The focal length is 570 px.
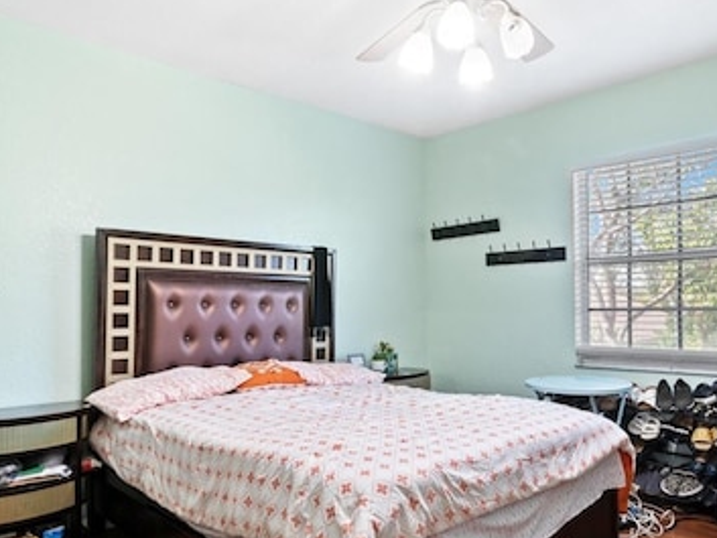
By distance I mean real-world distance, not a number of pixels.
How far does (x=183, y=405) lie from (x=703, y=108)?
11.4 feet

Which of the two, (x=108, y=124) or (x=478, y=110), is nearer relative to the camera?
(x=108, y=124)

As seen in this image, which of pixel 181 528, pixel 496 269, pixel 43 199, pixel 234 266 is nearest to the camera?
pixel 181 528

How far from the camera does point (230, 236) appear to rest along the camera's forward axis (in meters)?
3.88

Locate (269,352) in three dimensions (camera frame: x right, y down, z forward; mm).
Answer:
(-584, 560, 3821)

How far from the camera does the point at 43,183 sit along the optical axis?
3.15m

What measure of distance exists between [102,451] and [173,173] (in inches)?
66.0

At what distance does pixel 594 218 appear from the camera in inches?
158

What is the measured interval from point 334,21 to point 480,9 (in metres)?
0.95

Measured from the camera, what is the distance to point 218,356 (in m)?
3.58

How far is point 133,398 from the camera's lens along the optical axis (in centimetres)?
284

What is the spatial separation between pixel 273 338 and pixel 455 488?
2.27m

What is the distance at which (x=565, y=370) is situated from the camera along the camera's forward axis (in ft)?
13.3

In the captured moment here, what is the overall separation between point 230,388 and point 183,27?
196 cm

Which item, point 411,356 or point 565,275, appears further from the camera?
point 411,356

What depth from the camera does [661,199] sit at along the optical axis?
368cm

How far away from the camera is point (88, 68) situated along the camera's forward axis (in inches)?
131

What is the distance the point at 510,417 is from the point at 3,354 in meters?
2.51

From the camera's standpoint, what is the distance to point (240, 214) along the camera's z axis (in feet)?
12.9

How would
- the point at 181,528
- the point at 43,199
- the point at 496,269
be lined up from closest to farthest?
1. the point at 181,528
2. the point at 43,199
3. the point at 496,269

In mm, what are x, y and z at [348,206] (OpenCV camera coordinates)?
(-70, -488, 4574)

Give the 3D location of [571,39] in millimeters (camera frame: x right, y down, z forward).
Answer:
(1193, -1270, 3196)

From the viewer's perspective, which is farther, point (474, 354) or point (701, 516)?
point (474, 354)
